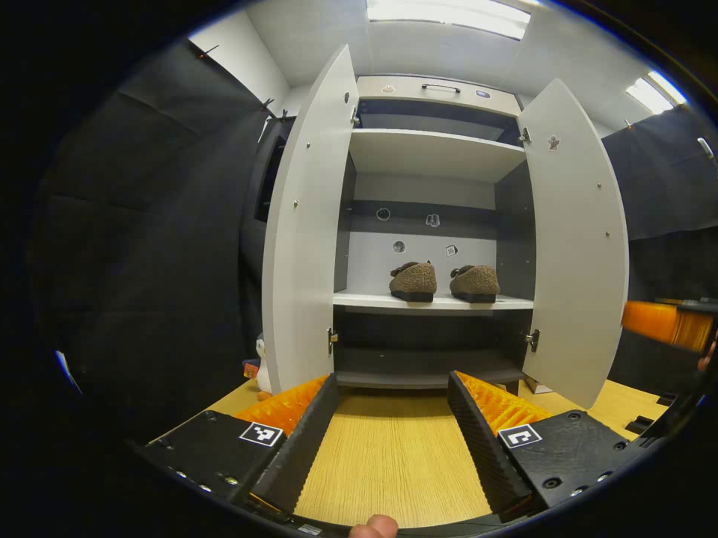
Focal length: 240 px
Question: So how far away from us is the spot at 586,240 in this picture?
A: 3.9cm
B: 7.3cm
C: 25.8cm
D: 13.8cm
Answer: C

Question: Give me the direct distance from the spot at 528,359 to the spot at 580,258.
A: 29.6cm
B: 6.9cm
C: 61.1cm
D: 14.3cm
Answer: A

Question: Is the spot at 516,270 nearer the camera than the spot at 580,258, or is it the reverse?
A: the spot at 580,258
B: the spot at 516,270
Answer: A

Question: What distance separates the spot at 467,338 from the camera?
A: 69.0cm
B: 38.2cm
Answer: A

Question: How far away from the viewer does the spot at 514,107 sit?
A: 44.8cm
B: 22.7cm
Answer: A

